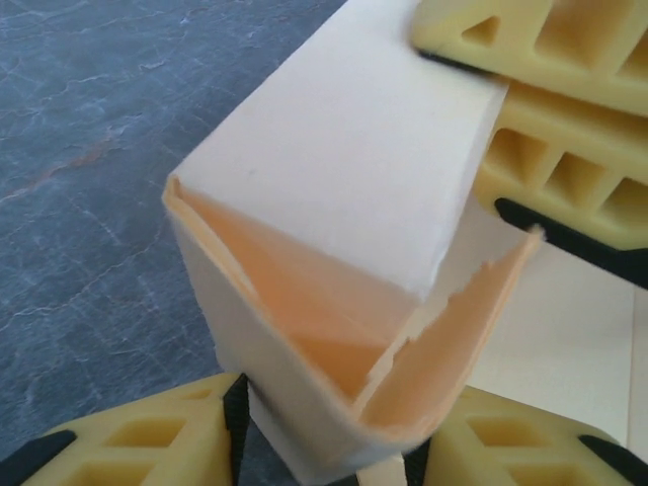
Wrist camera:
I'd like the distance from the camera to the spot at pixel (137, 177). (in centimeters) Roughly 17.2 centimeters.
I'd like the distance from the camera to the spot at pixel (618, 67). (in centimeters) Roughly 6.1 centimeters.
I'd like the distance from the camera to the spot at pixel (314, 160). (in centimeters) Roughly 6.0 centimeters.
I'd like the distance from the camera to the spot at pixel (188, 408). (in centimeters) Roughly 7.1 centimeters.
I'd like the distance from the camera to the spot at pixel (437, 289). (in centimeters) Roughly 17.1 centimeters.
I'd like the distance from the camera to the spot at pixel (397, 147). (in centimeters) Roughly 6.2 centimeters.
